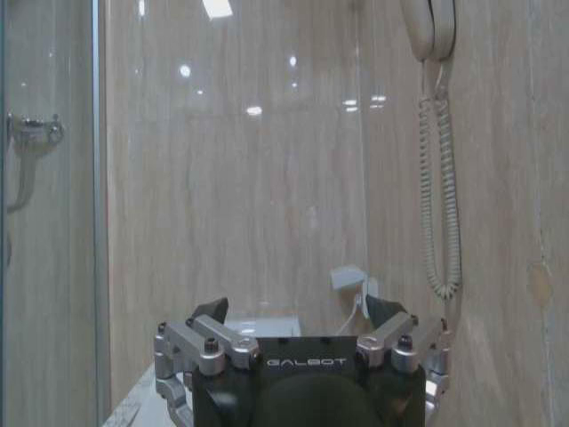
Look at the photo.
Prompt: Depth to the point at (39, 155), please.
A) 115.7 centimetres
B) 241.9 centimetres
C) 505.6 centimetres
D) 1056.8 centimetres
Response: A)

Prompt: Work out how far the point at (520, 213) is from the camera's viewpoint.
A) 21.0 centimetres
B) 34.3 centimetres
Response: B)

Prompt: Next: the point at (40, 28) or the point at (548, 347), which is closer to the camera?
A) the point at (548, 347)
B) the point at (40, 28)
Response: A)

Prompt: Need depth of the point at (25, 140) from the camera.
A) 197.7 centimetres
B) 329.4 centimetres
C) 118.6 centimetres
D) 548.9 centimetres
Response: C)

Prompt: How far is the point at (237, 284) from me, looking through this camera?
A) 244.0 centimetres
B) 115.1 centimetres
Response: B)

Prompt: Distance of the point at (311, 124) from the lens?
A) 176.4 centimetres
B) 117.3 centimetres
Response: B)

